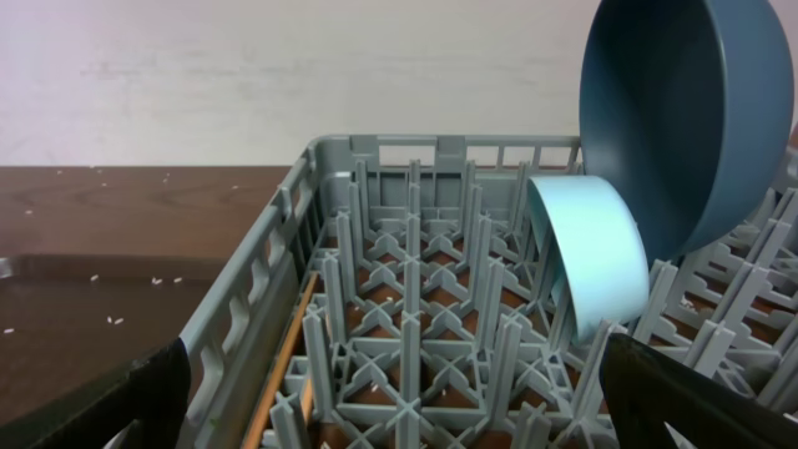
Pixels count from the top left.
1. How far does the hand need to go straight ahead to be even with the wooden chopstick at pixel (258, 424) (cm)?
roughly 9.6 centimeters
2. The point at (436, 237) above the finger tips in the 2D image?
yes
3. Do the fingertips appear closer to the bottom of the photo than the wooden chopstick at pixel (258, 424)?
no
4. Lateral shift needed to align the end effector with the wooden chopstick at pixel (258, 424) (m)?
0.082 meters left
